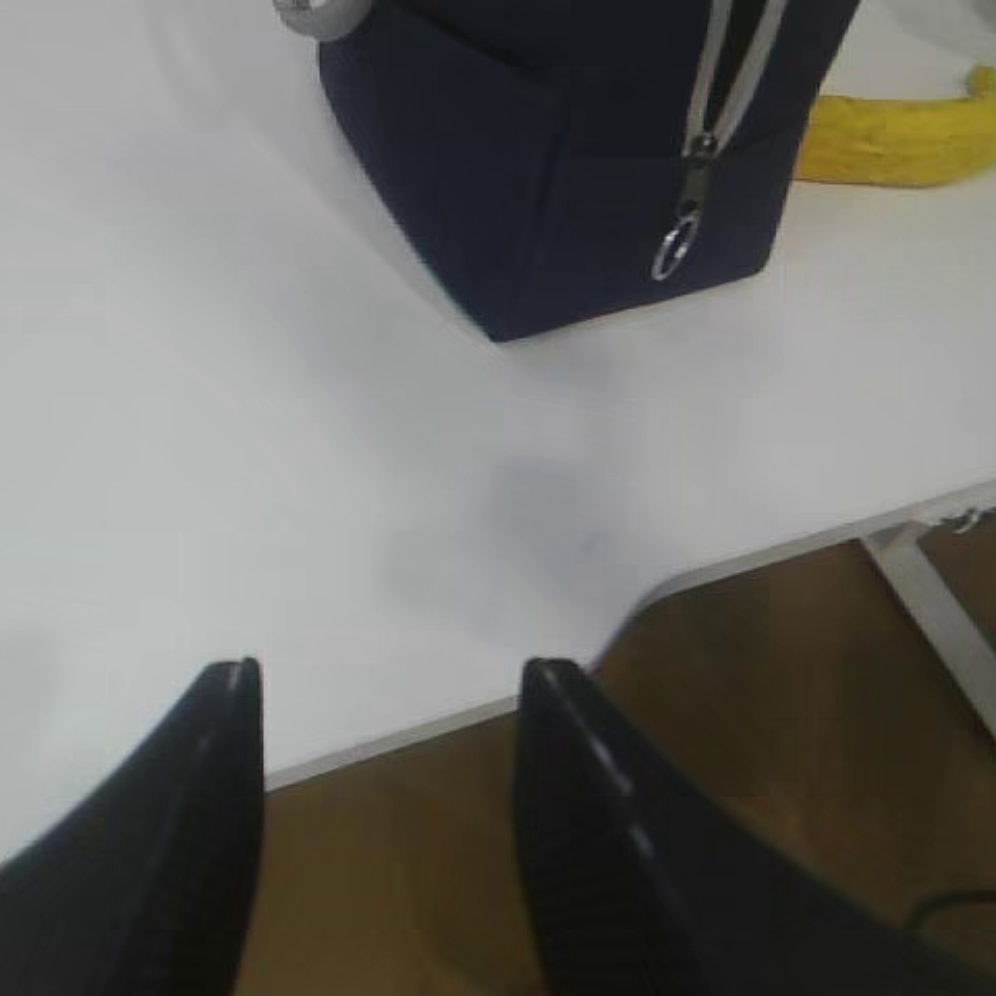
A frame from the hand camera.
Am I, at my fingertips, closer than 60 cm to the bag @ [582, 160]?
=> Yes.
